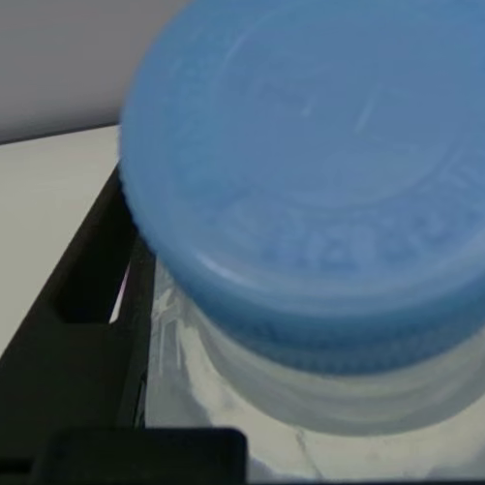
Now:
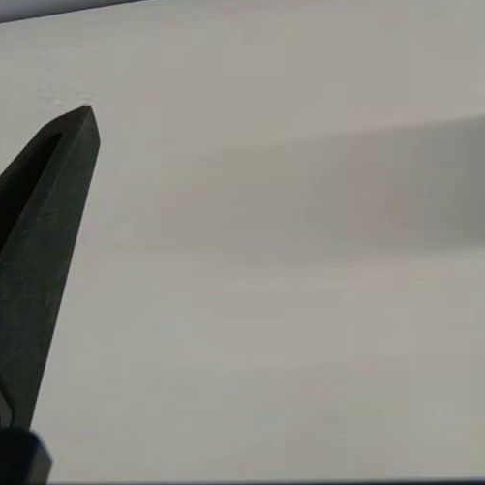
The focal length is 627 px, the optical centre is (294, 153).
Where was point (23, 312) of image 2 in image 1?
on the gripper
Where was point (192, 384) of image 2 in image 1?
out of view
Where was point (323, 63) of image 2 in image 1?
out of view
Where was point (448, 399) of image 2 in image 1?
out of view
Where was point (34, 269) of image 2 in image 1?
on the gripper
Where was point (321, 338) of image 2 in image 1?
out of view
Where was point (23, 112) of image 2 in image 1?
out of view
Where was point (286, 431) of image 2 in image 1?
out of view
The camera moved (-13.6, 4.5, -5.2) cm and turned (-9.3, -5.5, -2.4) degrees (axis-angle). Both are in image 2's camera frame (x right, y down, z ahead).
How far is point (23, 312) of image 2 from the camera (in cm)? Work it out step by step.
In image 1: it moves with the camera, so can't triangulate
Depth by eye ≈ 8.2 cm
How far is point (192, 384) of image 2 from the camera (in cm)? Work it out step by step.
In image 1: out of view, so can't triangulate
Depth by eye ≈ 25.6 cm
